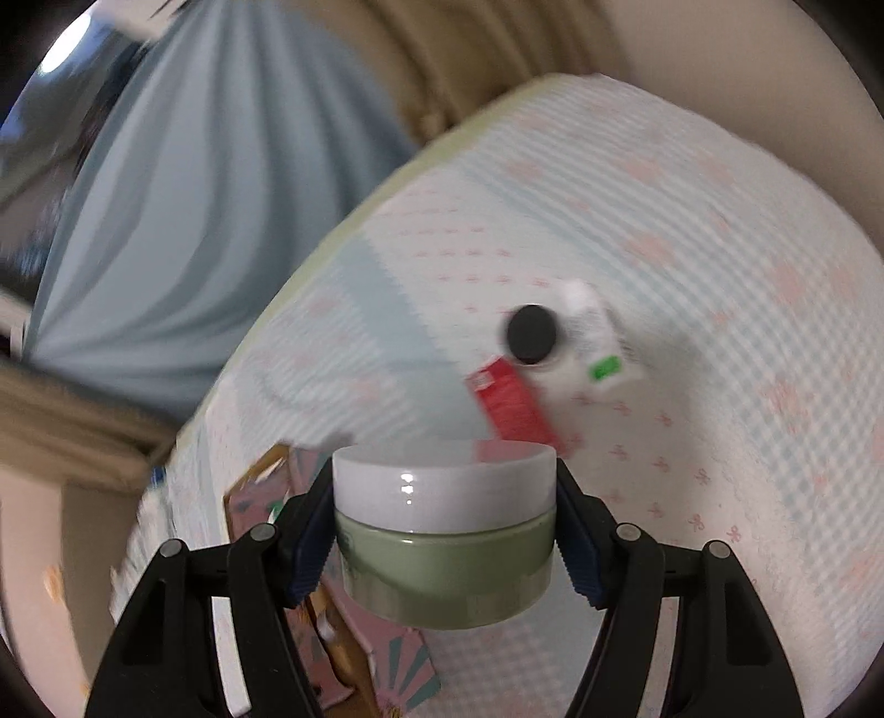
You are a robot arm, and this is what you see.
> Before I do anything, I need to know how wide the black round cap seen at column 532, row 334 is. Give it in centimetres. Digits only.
5
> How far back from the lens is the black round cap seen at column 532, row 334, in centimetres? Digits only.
28
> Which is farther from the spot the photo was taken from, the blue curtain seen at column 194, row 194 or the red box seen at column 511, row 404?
blue curtain
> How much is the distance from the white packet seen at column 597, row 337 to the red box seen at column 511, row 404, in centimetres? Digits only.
9
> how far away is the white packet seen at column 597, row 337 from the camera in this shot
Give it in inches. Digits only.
10
